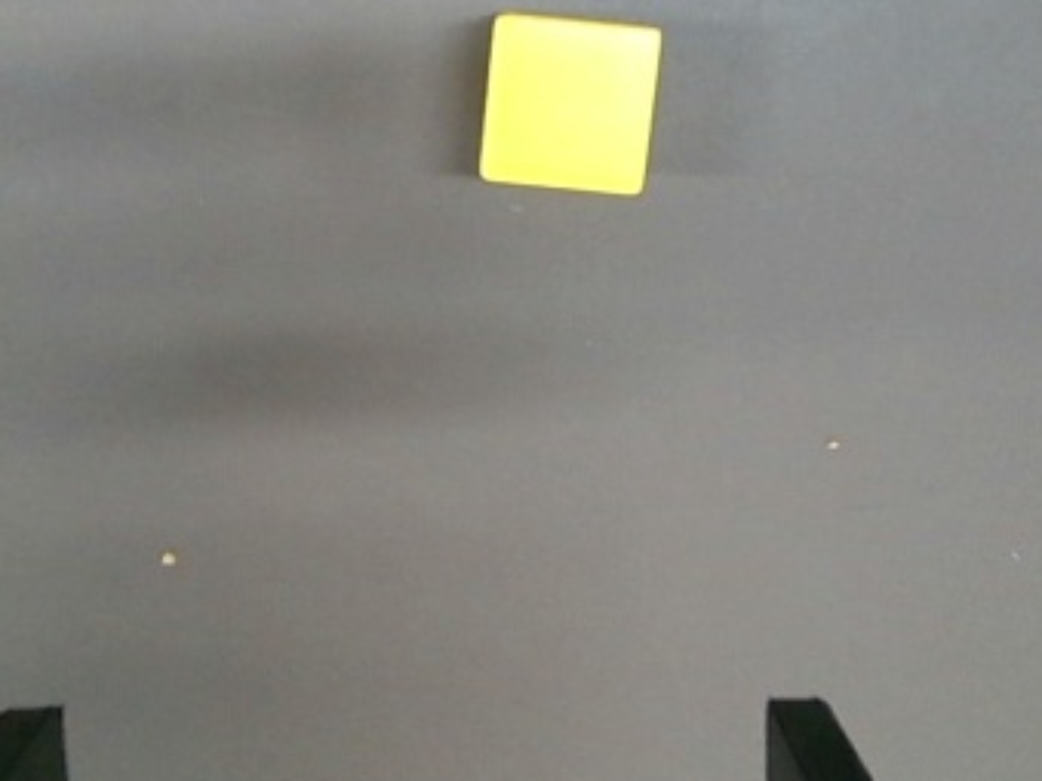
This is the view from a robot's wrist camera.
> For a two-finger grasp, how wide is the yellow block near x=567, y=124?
roughly 0.048 m
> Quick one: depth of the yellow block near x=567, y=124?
roughly 0.354 m
